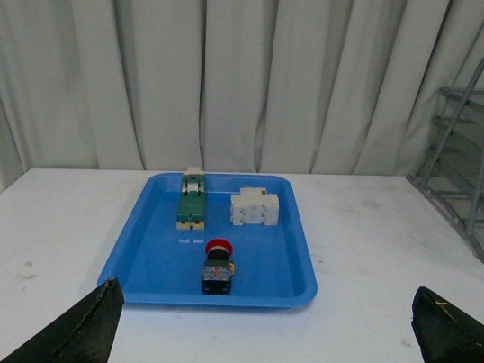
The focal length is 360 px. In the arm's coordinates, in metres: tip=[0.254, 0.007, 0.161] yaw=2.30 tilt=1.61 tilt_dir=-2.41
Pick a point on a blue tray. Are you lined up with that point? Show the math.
Blue tray: at (158, 266)
Where the gripper would land if lowered vertically: below the picture
Gap right in the picture ≈ -0.101 m
Gap up in the picture ≈ 0.326 m
Picture right, in the arm's axes = (cos(yaw), sin(yaw)) = (cos(2.30), sin(2.30)) = (-0.666, 0.746)
Picture up, in the arm's axes = (-sin(yaw), cos(yaw)) = (-0.746, -0.666)
Move = gap right × picture right + gap up × picture up = -0.101 × (-0.666, 0.746) + 0.326 × (-0.746, -0.666) = (-0.176, -0.292) m
New position = tip + move = (0.254, 0.007) + (-0.176, -0.292) = (0.078, -0.285) m
Length of the move = √((-0.176)² + (-0.292)²) = 0.341 m
Lined up (within 0.02 m)? 0.341 ≥ 0.02, so no
